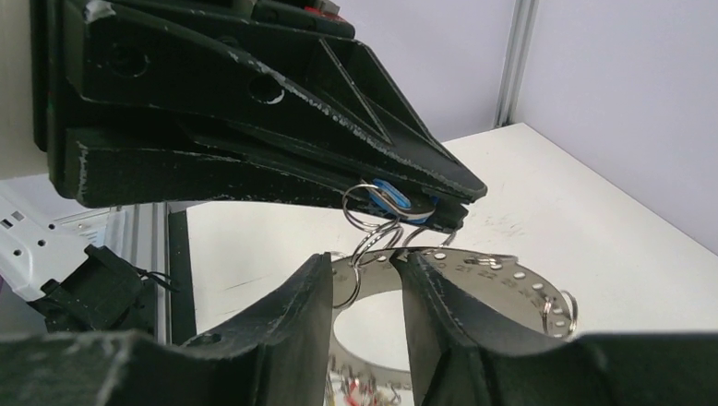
What's the camera depth reading for the point at (66, 280)?
A: 0.404 metres
B: 0.695 metres
A
Is the camera closer to the point at (287, 395) than to the point at (377, 188)?
A: Yes
B: No
A
depth of the point at (579, 138)
A: 2.582 metres
B: 0.731 metres
C: 4.853 metres
D: 1.374 metres
B
How long would a straight line from the point at (201, 12) to the point at (66, 280) be?
A: 0.659 metres
B: 0.251 metres
C: 0.407 metres
C
Work out how far the point at (201, 12) is from the camera's viewpoint.
A: 0.111 metres
B: 0.052 metres
A
Looking at this photo, what's the depth of the point at (127, 290)?
A: 0.203 metres
B: 0.442 metres
B
Is the point at (40, 66) at less than 0.07 metres from the camera?
A: Yes
B: No
B
